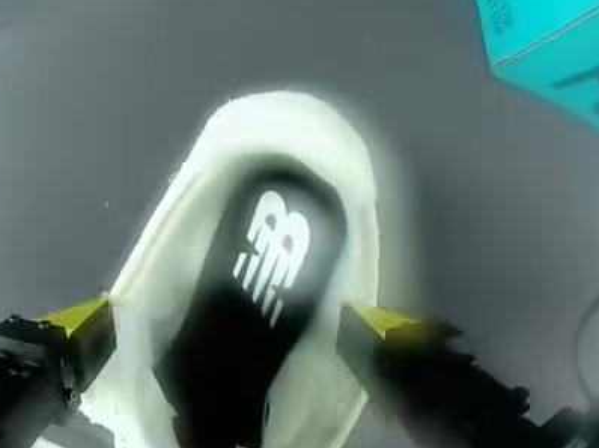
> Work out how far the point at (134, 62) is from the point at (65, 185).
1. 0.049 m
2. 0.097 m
2. 0.097 m
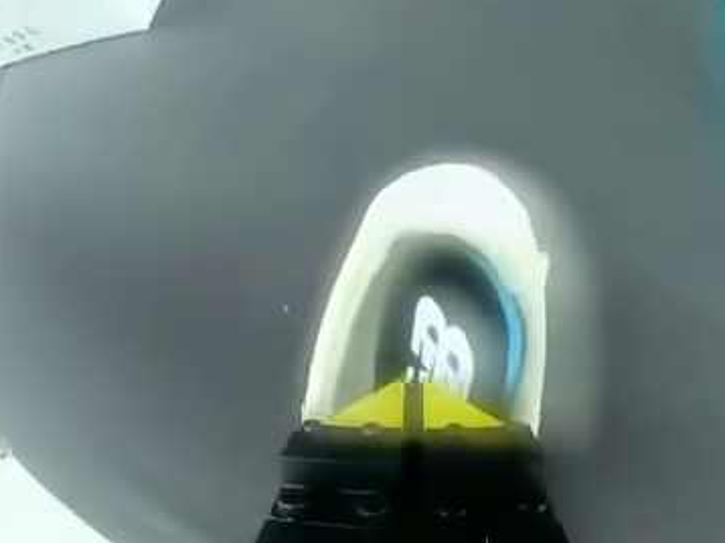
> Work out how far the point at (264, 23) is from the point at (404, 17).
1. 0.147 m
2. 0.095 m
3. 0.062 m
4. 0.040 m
2. 0.095 m
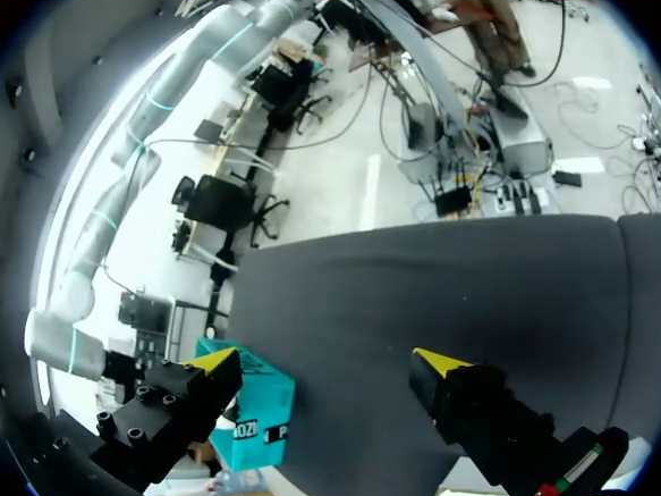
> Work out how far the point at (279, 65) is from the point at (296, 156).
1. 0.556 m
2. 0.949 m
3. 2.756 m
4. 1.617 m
4. 1.617 m
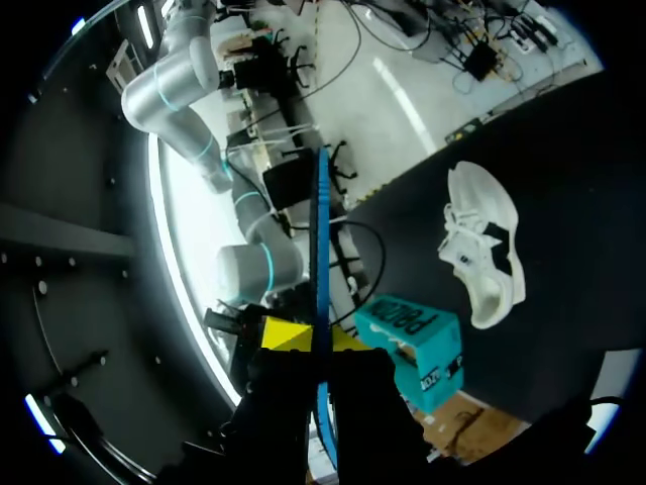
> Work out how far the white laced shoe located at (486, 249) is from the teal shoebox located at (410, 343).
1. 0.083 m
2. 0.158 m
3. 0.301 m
3. 0.301 m
